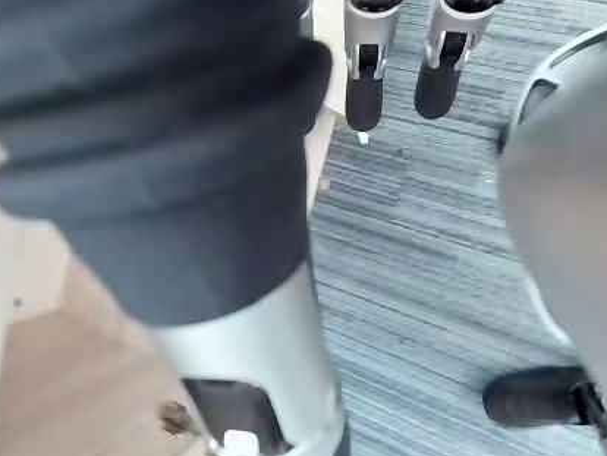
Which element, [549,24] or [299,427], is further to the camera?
[549,24]

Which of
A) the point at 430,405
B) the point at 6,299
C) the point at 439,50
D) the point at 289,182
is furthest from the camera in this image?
the point at 430,405

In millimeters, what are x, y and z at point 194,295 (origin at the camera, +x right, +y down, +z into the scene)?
(-16, 10, 63)

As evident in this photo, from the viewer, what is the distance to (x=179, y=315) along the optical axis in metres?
0.065

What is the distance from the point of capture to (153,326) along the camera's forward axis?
67 mm

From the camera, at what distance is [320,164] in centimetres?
64.1

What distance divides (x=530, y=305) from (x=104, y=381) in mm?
554

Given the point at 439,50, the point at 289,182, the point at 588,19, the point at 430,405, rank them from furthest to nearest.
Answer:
the point at 430,405 > the point at 588,19 > the point at 439,50 > the point at 289,182

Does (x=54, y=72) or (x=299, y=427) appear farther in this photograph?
(x=299, y=427)

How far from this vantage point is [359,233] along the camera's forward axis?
64.2 centimetres

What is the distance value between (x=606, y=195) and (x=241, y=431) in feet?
0.390

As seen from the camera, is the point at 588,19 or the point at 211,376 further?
the point at 588,19

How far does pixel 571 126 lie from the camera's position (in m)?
0.157

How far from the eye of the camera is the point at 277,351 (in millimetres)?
71

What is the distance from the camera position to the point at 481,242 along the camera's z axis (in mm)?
583

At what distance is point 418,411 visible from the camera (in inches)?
24.90

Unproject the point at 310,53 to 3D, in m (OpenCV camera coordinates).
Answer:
(0.001, -0.024, 0.060)

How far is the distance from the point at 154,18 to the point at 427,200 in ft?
1.935

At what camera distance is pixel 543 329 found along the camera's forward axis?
0.566 metres

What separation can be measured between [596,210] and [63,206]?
0.139 meters

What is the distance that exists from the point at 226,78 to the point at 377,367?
2.125 ft

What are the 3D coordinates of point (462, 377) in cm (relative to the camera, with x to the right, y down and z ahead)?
(21.6, 20.3, 60.7)

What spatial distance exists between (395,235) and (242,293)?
574mm
